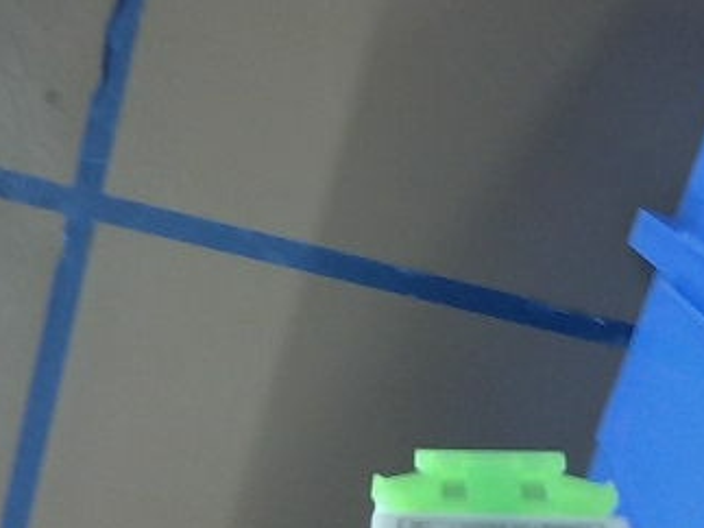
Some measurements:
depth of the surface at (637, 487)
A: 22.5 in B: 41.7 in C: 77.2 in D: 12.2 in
D: 12.2 in

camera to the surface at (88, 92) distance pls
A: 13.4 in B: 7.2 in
A: 13.4 in

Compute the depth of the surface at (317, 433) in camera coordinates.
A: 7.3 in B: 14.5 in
B: 14.5 in

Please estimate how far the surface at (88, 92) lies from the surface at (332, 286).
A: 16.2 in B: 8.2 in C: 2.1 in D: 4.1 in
D: 4.1 in

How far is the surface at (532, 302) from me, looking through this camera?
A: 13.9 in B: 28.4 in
A: 13.9 in

